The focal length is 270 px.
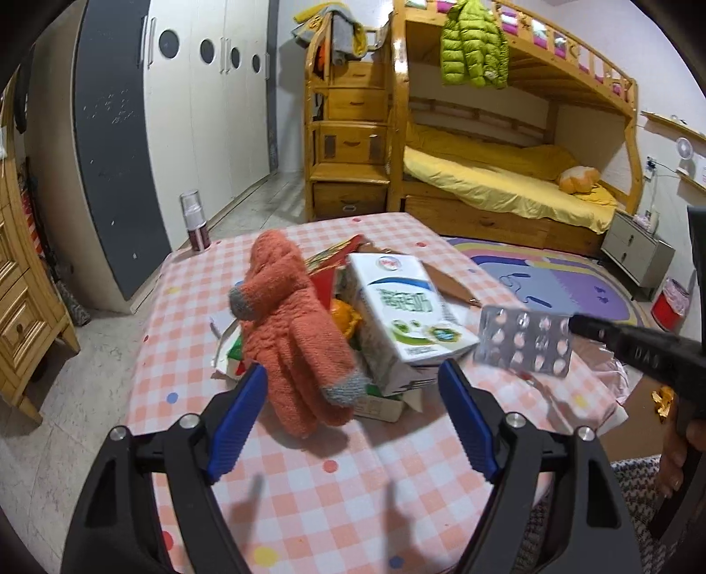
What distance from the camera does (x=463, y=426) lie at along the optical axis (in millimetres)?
80

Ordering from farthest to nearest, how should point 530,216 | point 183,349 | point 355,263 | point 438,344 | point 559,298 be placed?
point 530,216, point 559,298, point 183,349, point 355,263, point 438,344

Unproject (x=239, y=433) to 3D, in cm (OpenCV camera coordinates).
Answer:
(-3.8, 4.6, 7.8)

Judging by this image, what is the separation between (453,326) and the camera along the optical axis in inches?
7.11

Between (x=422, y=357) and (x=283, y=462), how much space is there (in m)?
0.113

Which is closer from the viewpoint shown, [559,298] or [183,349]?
[183,349]

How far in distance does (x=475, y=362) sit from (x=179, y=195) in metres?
1.399

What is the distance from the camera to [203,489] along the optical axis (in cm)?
4.5

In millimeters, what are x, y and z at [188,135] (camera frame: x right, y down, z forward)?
(-829, -827, 1008)

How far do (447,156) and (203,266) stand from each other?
1823 millimetres

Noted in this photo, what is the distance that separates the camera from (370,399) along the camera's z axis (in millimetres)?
172

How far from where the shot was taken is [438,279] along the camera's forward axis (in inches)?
10.06

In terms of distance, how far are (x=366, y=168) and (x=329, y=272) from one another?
145.6 centimetres

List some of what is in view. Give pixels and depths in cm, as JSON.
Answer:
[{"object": "orange glove", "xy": [296, 336], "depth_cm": 15.1}, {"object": "blister pack", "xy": [525, 340], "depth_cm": 19.9}, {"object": "tabletop", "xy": [375, 486], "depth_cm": 14.1}]

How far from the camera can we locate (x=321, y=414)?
0.483 ft

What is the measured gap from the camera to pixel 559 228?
4.154ft

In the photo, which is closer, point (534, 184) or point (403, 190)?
point (403, 190)

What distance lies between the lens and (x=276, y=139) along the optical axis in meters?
2.275
